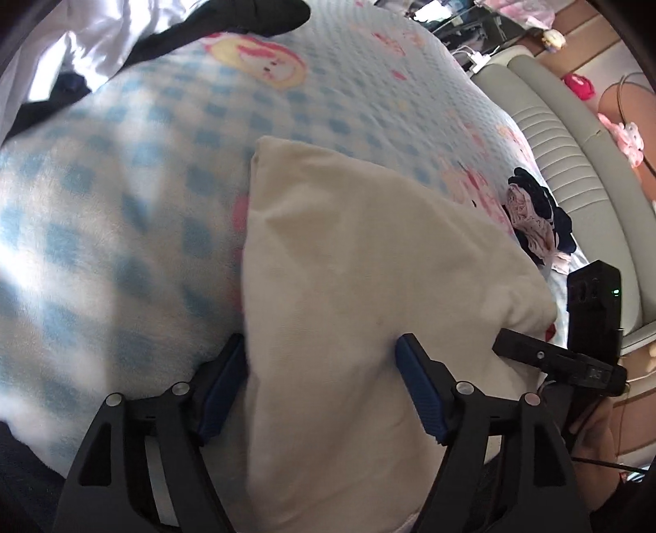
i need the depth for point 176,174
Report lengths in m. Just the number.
0.088
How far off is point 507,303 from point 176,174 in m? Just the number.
0.210
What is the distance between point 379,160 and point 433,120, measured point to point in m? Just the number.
0.244
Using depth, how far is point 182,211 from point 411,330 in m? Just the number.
0.115
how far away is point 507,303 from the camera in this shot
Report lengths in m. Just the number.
0.143
